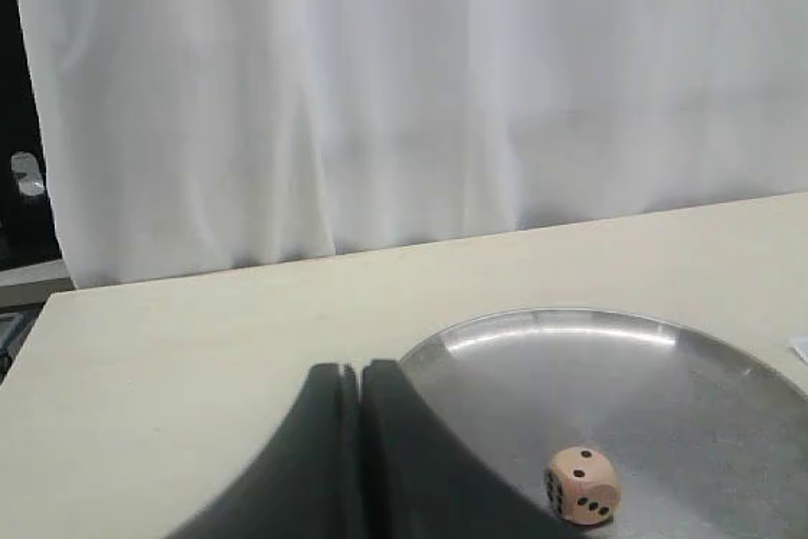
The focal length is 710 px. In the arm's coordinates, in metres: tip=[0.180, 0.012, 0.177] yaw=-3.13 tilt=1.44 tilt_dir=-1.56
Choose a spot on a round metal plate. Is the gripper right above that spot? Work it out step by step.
Round metal plate: at (703, 402)
Where the gripper would land: below the picture
Gap right in the picture ≈ 0.209 m
Gap up in the picture ≈ 0.261 m
Picture right, in the arm's axes = (cos(yaw), sin(yaw)) = (cos(-3.13), sin(-3.13)) = (-1.000, -0.012)
Picture up, in the arm's axes = (-sin(yaw), cos(yaw)) = (0.012, -1.000)
Move = gap right · picture right + gap up · picture up = 0.209 · (-1.000, -0.012) + 0.261 · (0.012, -1.000) = (-0.206, -0.264) m
Goal = tip + move = (0.180, 0.012) + (-0.206, -0.264) = (-0.026, -0.252) m
Distance to move = √((-0.206)² + (-0.264)²) = 0.335 m
Lined up (within 0.02 m)? 0.335 ≥ 0.02, so no
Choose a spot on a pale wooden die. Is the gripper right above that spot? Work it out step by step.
Pale wooden die: at (582, 484)
Where the gripper would land: below the picture
Gap right in the picture ≈ 0.105 m
Gap up in the picture ≈ 0.170 m
Picture right, in the arm's axes = (cos(yaw), sin(yaw)) = (cos(-3.13), sin(-3.13)) = (-1.000, -0.012)
Picture up, in the arm's axes = (-sin(yaw), cos(yaw)) = (0.012, -1.000)
Move = gap right · picture right + gap up · picture up = 0.105 · (-1.000, -0.012) + 0.170 · (0.012, -1.000) = (-0.103, -0.171) m
Goal = tip + move = (0.180, 0.012) + (-0.103, -0.171) = (0.077, -0.159) m
Distance to move = √((-0.103)² + (-0.171)²) = 0.200 m
Lined up (within 0.02 m)? 0.200 ≥ 0.02, so no
